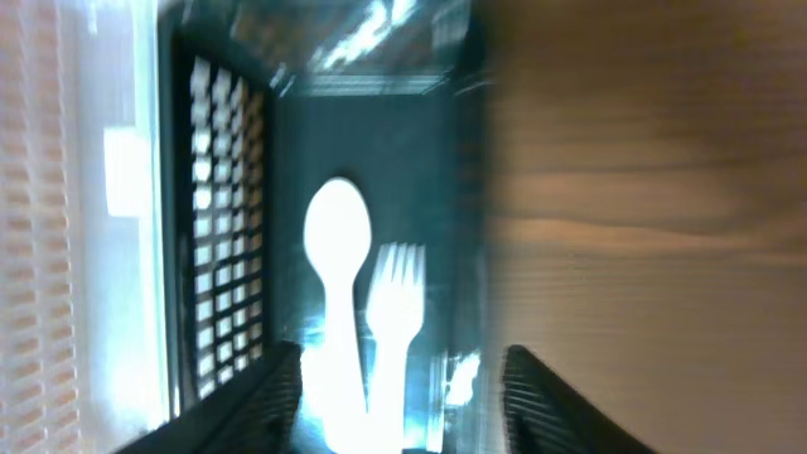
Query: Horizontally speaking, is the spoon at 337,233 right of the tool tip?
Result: no
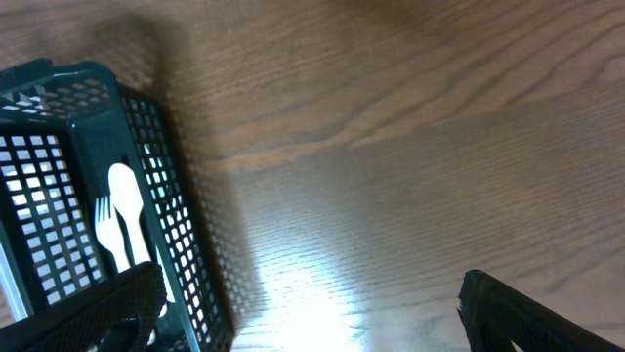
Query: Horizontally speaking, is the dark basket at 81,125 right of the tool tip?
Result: no
